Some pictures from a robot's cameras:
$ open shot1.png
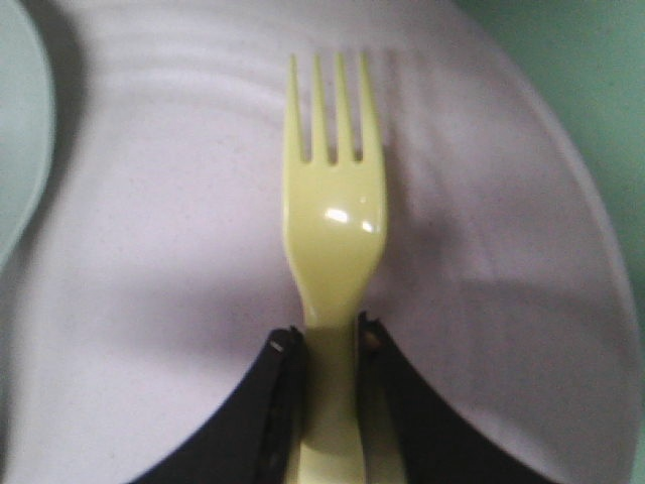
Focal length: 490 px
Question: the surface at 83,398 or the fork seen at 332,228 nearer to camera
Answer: the fork seen at 332,228

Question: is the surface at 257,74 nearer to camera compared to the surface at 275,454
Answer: no

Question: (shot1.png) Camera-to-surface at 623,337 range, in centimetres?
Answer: approx. 10.8 centimetres

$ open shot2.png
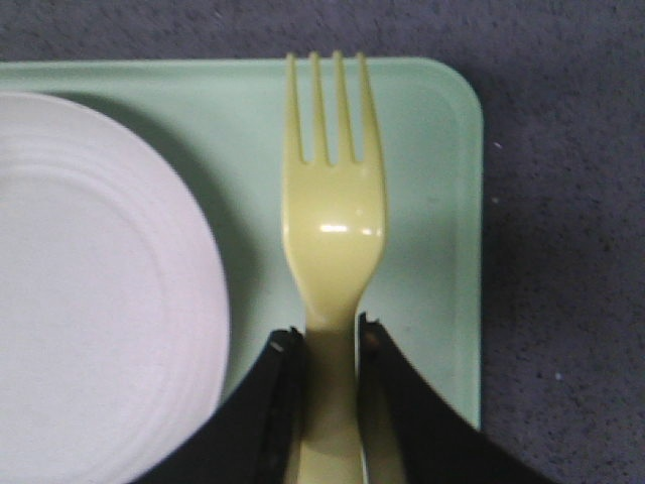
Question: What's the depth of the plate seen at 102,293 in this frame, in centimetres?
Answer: approx. 24.7 centimetres

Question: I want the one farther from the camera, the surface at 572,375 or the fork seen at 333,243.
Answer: the surface at 572,375

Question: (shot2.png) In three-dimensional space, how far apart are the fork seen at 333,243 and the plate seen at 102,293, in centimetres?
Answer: approx. 17.7 centimetres

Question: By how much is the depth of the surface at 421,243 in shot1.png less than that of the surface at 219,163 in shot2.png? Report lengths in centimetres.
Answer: 11.8 centimetres

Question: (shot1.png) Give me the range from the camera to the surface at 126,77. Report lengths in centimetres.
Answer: approx. 12.9 centimetres

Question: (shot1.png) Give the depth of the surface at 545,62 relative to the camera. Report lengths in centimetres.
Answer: approx. 12.4 centimetres

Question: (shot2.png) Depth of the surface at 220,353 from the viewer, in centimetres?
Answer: approx. 21.9 centimetres

